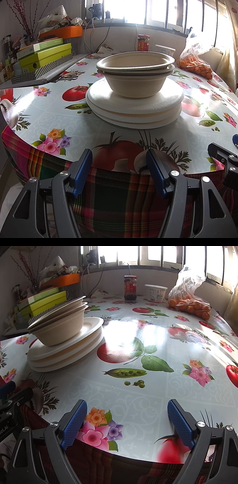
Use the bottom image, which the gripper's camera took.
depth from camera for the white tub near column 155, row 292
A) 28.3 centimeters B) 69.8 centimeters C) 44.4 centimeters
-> C
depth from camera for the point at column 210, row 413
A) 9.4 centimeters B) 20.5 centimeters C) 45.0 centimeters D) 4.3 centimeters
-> A
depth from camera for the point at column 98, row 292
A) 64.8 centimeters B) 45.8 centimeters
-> A
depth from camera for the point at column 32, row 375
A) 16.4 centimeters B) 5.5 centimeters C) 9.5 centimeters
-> A
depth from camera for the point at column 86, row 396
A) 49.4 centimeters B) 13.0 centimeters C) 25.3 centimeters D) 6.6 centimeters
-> B
